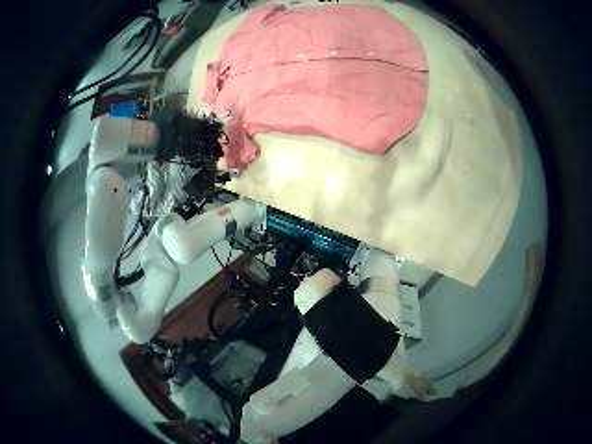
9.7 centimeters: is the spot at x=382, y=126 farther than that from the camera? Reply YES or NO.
YES

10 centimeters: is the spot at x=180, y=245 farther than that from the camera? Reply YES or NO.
YES

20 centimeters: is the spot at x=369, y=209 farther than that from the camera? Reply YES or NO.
YES

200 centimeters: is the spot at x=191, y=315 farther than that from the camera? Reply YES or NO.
NO

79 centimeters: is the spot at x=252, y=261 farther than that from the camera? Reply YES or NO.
YES

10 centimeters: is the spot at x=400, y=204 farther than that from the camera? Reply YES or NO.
YES

